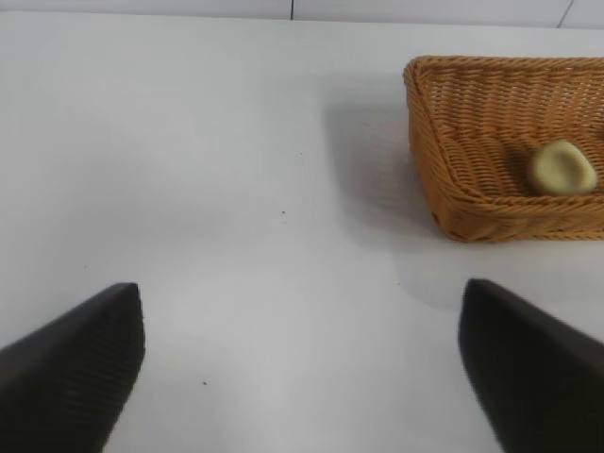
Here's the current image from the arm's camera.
What distance is the spot at pixel x=406, y=317 from the camera at?
(a) 24 centimeters
(b) 40 centimeters
(b) 40 centimeters
What distance is the spot at pixel x=379, y=50 from the camera at?
(a) 65 centimeters
(b) 41 centimeters
(a) 65 centimeters
What distance is the spot at pixel x=464, y=27 from the camera at?
(a) 27 centimeters
(b) 17 centimeters
(c) 44 centimeters
(d) 70 centimeters
(d) 70 centimeters
What distance is the spot at pixel x=545, y=159 from the camera at?
(a) 48 centimeters
(b) 26 centimeters
(a) 48 centimeters
What distance is the spot at pixel x=340, y=159 from the camera at?
(a) 51 centimeters
(b) 80 centimeters
(c) 33 centimeters
(d) 21 centimeters
(a) 51 centimeters
